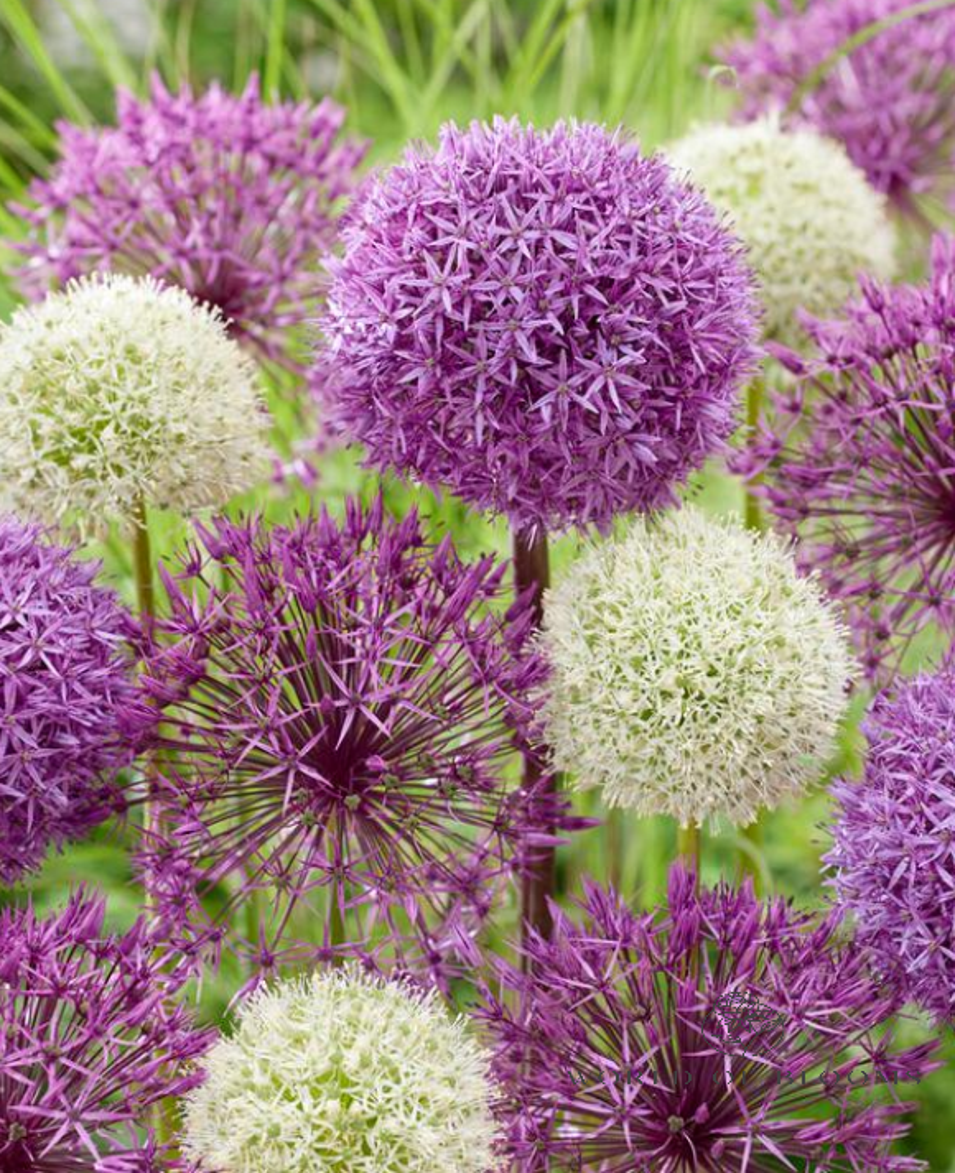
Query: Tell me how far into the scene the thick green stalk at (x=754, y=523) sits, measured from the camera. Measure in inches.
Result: 36.9 in
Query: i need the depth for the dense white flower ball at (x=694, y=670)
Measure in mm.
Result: 760 mm
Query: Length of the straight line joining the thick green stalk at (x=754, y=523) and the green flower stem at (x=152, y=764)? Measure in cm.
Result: 27.6 cm
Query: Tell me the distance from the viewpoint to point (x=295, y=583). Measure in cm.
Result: 77.6 cm
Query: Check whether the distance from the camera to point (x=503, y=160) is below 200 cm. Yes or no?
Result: yes
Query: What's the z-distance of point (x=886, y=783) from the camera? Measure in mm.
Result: 765 mm
